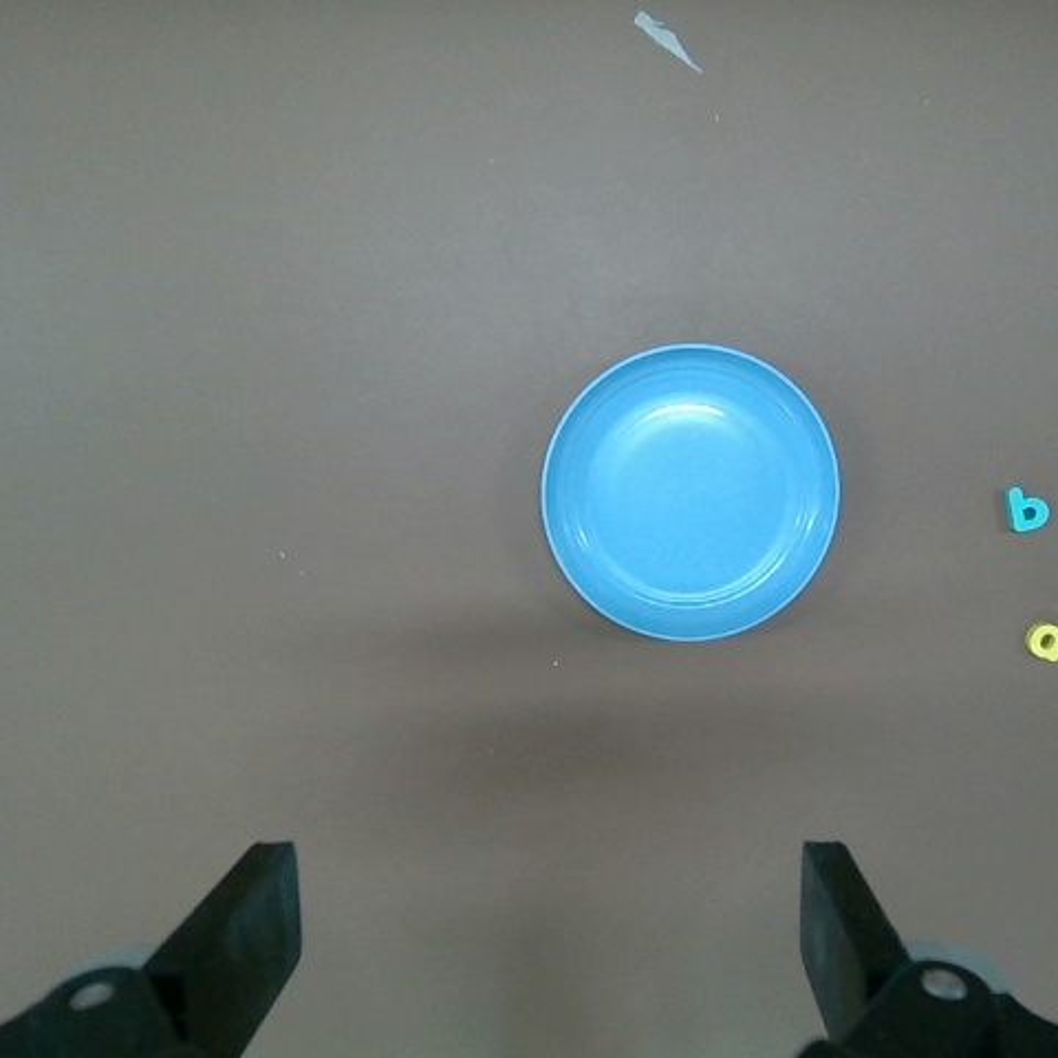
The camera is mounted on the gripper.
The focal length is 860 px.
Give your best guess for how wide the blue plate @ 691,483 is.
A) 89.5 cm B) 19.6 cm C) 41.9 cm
B
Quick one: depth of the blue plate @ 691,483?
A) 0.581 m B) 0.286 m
A
